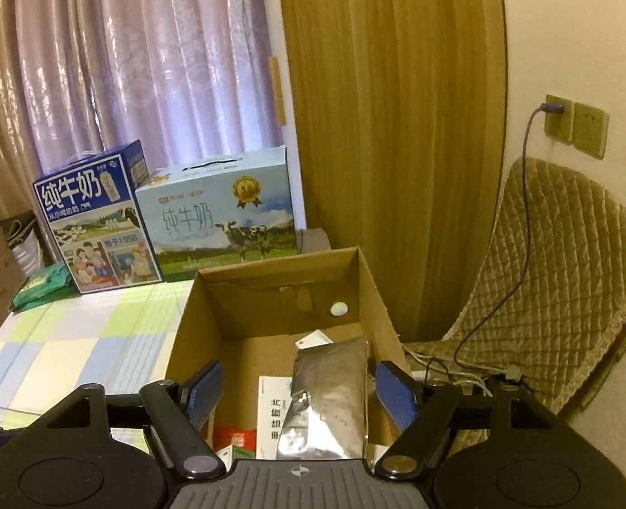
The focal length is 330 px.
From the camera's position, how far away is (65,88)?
1122mm

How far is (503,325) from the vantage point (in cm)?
68.9

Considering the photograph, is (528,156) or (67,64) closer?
(528,156)

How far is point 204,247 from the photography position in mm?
611

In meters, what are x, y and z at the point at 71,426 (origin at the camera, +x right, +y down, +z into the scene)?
(-0.059, 0.041, 0.059)

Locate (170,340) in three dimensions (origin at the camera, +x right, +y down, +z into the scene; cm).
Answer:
(-22.9, 13.6, 50.2)

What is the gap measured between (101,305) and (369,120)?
0.67 meters

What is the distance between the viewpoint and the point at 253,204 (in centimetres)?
57.6

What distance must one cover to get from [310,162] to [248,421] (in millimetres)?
518

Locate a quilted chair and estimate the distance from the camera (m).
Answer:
[549,285], 0.542 m

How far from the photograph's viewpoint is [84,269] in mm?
603

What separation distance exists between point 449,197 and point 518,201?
7.33 inches

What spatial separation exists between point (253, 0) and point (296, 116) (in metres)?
0.93

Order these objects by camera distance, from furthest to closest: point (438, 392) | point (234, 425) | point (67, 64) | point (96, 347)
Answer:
point (67, 64) → point (96, 347) → point (234, 425) → point (438, 392)

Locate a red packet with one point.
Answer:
[235, 441]

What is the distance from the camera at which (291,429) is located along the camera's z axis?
29.5cm

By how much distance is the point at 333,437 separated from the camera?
0.28m

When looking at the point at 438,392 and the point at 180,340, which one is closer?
the point at 438,392

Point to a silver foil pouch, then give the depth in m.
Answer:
(328, 398), 0.313 m

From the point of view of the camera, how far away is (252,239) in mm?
609
